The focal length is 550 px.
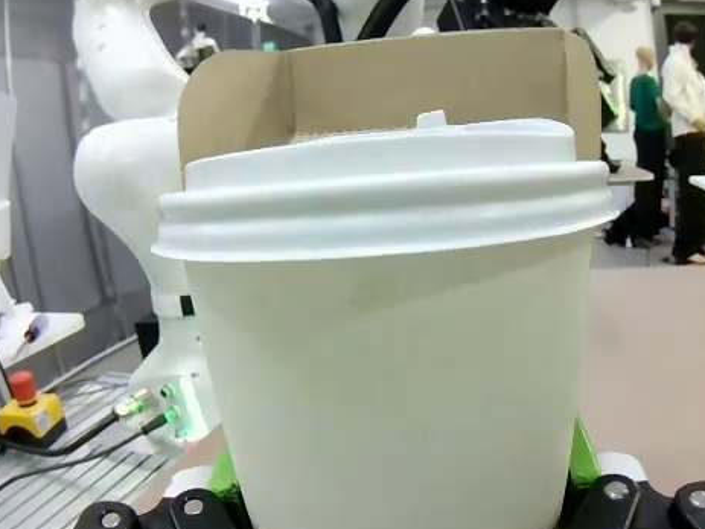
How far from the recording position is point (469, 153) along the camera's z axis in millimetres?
69

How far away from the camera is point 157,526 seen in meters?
0.10

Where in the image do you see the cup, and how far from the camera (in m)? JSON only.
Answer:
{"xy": [382, 398], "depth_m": 0.073}

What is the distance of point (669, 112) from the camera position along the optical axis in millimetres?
3319

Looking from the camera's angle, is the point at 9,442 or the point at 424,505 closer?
the point at 424,505

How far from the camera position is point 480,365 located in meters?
0.07

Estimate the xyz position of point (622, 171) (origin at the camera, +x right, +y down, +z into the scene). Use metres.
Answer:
(0.972, -0.341, 1.832)

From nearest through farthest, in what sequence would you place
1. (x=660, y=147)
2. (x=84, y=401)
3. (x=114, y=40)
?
(x=114, y=40) < (x=84, y=401) < (x=660, y=147)

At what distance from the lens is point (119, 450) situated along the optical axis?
25.92 inches

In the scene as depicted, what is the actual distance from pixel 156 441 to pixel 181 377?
98 mm

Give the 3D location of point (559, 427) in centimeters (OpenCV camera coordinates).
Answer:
(3.4, 2.7, 8.5)

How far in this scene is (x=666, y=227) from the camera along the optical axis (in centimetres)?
397.9

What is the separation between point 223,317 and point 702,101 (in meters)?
4.09

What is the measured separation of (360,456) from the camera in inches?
3.00

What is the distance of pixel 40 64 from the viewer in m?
3.16

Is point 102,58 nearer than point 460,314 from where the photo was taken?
No

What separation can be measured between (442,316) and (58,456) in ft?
2.46

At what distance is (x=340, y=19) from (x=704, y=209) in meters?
3.62
